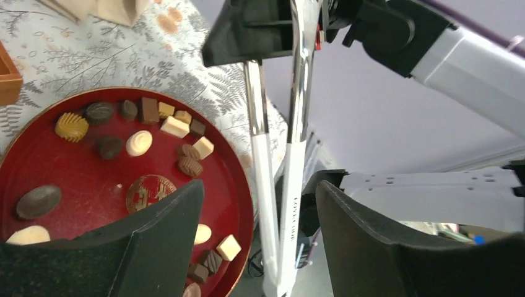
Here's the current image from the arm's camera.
- To push the red plate at (46, 160) out of the shot without it ever being centred, should the camera turn right or left?
- right
- Suppose you trimmed away the right half of the picture. Would most of the red plate at (46, 160) remain?
- yes
